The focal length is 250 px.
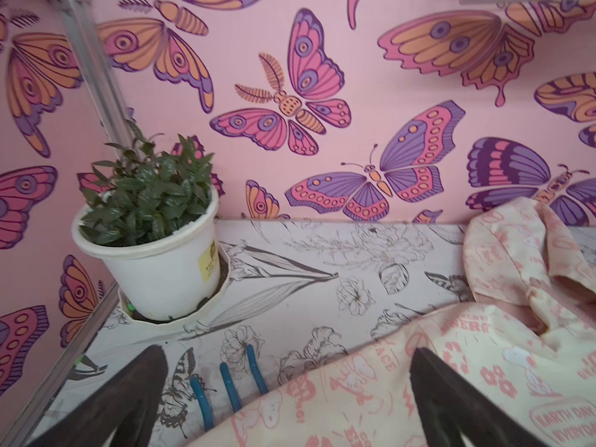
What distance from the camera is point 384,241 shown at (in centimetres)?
47.4

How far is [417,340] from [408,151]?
0.990ft

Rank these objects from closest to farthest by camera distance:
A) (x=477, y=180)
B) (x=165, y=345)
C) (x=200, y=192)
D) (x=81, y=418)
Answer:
(x=81, y=418) → (x=200, y=192) → (x=165, y=345) → (x=477, y=180)

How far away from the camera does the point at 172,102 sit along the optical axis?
42.9 centimetres

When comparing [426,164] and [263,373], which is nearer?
[263,373]

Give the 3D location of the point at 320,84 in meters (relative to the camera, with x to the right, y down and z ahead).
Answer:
(0.035, -0.212, 0.405)

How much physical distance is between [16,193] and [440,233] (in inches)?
25.77

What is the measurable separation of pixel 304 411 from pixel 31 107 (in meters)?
0.482

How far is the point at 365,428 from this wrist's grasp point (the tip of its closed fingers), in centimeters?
22.7

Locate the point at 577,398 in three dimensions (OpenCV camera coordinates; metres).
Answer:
(0.294, 0.171, 0.274)

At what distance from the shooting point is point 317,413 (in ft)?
0.869

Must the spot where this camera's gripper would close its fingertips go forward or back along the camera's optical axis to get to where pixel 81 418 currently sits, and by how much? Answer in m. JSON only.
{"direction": "back", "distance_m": 0.037}

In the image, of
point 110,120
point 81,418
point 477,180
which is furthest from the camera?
point 477,180

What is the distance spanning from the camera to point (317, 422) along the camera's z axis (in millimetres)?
259

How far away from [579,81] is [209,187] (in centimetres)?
57.7

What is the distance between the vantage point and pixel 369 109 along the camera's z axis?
0.424 metres

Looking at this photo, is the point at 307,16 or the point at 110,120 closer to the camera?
the point at 307,16

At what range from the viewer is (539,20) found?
1.159 ft

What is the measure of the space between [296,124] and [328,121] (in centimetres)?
5.7

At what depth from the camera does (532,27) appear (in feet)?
1.173

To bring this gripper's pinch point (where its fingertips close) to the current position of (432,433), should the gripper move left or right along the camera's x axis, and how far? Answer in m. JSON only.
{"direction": "right", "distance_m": 0.048}

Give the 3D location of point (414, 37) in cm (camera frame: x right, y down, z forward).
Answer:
(17.0, -25.5, 36.7)

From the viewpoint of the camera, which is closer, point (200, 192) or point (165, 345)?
point (200, 192)

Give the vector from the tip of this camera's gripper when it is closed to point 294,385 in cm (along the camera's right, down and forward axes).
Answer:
(-0.1, 11.7, 18.0)

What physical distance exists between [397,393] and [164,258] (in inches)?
11.63

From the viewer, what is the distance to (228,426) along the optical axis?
9.44 inches

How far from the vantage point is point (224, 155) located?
1.581 ft
